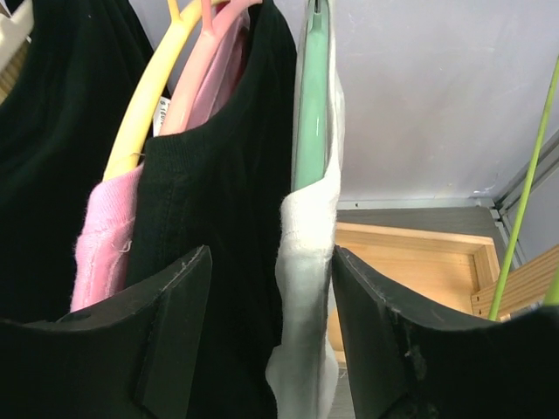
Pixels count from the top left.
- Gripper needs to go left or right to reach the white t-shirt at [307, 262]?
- right
